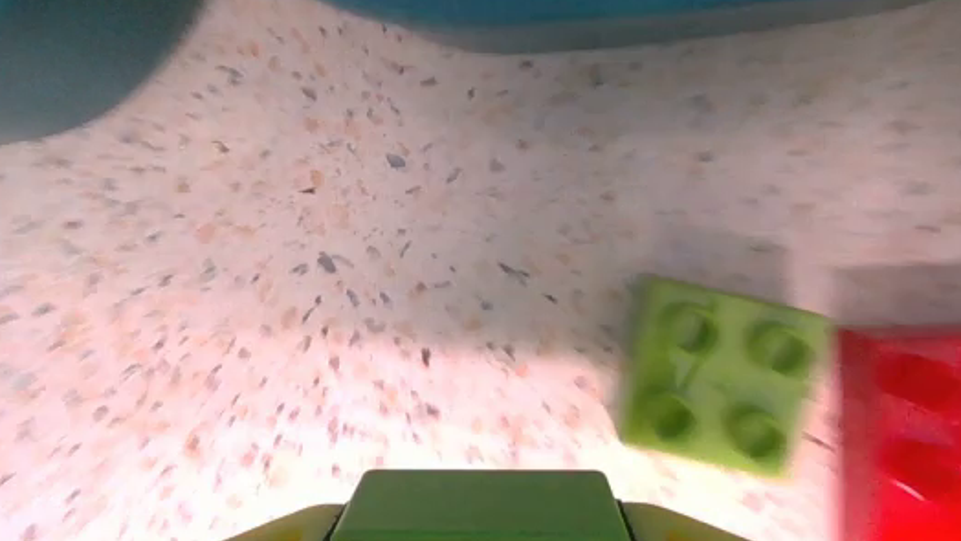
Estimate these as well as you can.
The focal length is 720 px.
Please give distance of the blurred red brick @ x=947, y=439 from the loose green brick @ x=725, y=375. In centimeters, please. 4.1 cm
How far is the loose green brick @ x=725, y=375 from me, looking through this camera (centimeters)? 12.9 cm
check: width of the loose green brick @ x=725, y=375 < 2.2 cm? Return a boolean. False
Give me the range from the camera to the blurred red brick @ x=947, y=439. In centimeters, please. 12.7 cm
